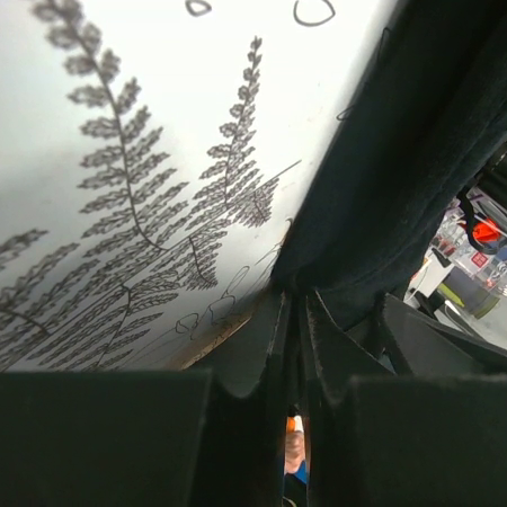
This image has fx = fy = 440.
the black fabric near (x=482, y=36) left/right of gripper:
right
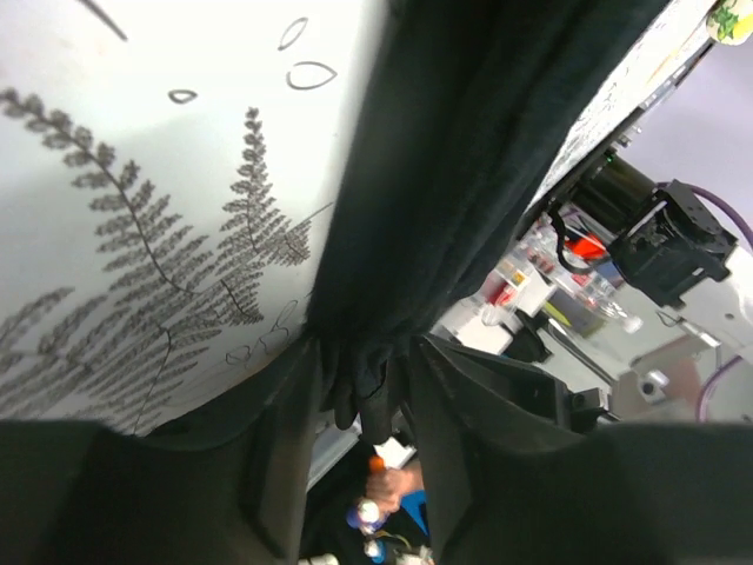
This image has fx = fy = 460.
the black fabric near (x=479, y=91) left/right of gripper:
right
